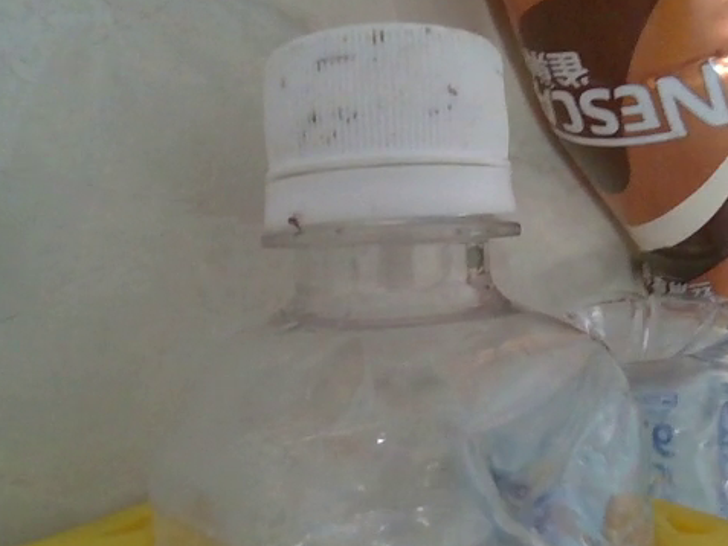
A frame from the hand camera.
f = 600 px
- lens-to-copper-brown bottle @ (670, 90) distance: 10.1 centimeters
- camera range to the surface at (84, 366): 8.5 centimeters
- the surface at (234, 319) distance from lens: 9.7 centimeters
- the surface at (124, 176) camera range: 8.8 centimeters
- the surface at (582, 5) observed depth: 9.9 centimeters
- distance camera to the surface at (524, 44): 11.8 centimeters
- distance camera to the surface at (127, 54): 8.8 centimeters
